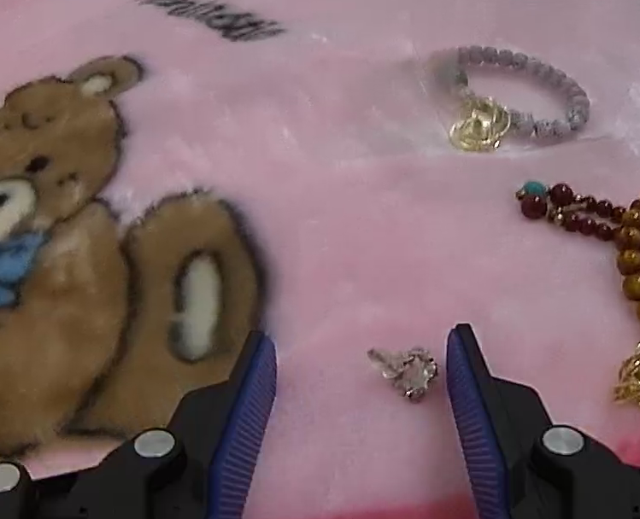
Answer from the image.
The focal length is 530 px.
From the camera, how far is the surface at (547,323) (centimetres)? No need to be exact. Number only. 13
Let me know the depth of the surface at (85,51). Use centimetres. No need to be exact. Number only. 27
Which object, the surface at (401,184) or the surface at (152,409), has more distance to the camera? surface at (401,184)
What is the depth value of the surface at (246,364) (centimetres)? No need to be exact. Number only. 11
